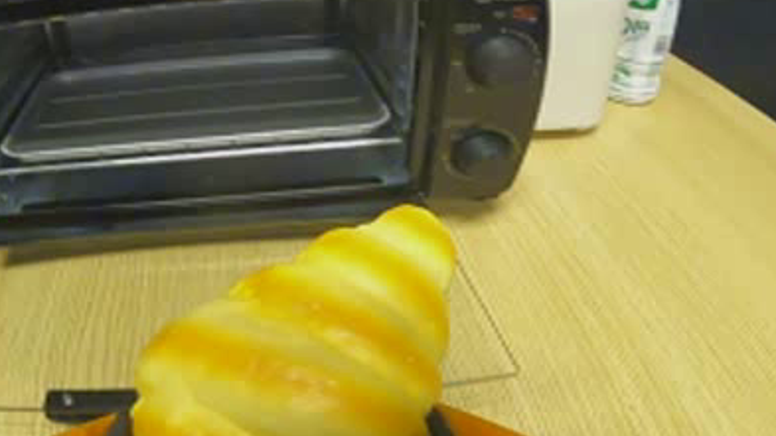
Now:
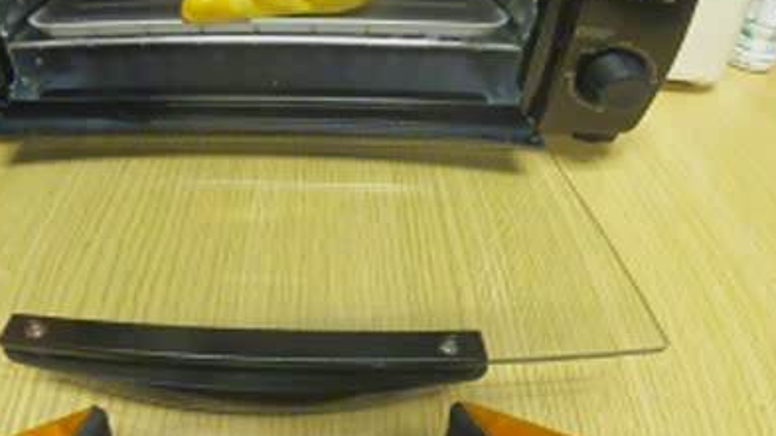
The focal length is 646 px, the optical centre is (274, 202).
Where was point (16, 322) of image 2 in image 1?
[52, 396]
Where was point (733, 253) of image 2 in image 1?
[603, 279]
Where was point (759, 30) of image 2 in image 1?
[636, 68]
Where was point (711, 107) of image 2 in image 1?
[591, 147]
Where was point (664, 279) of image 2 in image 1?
[539, 309]
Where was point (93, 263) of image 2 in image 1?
[90, 344]
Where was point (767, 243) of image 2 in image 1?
[636, 266]
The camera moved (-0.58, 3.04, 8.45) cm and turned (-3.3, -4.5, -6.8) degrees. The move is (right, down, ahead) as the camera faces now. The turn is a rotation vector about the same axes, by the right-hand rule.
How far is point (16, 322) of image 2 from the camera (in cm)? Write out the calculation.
Match in image 1: (52, 396)
Lens distortion: too large to triangulate
Estimated depth: about 20.4 cm
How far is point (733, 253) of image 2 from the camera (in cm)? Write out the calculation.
Match in image 1: (603, 279)
Lens distortion: too large to triangulate
Estimated depth: about 26.6 cm
